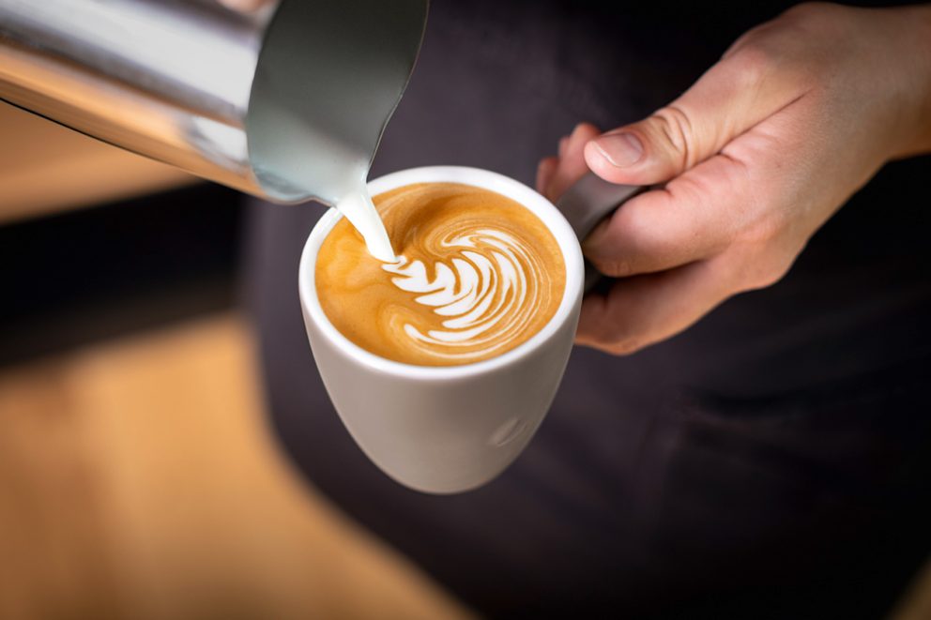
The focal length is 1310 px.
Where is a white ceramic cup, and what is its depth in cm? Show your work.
Pixel: (448, 397)
Endpoints: (400, 481), (518, 183)
Apparent size = sqrt((518 - 400)**2 + (481 - 183)**2) = 321 px
Actual size ~ 9.7 cm
Distance from the camera = focal length * actual size / apparent size = 1310 * 9.7 / 321 = 39.6 cm
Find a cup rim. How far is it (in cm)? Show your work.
Pixel: (447, 177)
Endpoints: (300, 301), (576, 245)
Apparent size = sqrt((576 - 300)**2 + (301 - 245)**2) = 282 px
Actual size ~ 8.8 cm
Distance from the camera = focal length * actual size / apparent size = 1310 * 8.8 / 282 = 40.9 cm
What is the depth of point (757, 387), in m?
0.534
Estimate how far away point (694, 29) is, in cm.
47.6
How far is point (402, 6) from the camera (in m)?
0.386
